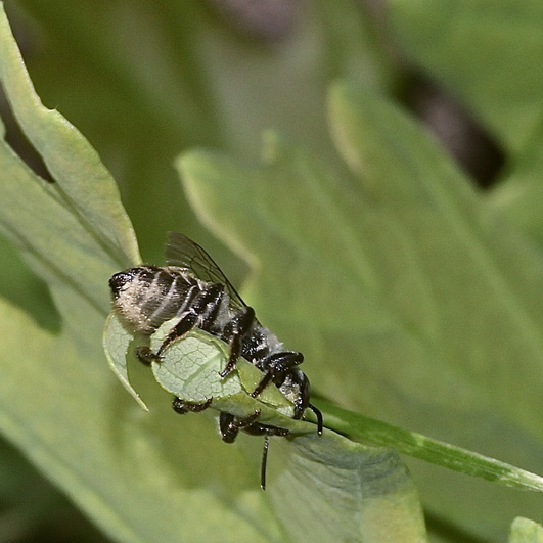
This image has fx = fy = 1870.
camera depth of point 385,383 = 97 millimeters
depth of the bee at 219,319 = 88 millimeters
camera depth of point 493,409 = 103 millimeters
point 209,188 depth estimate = 97 millimeters
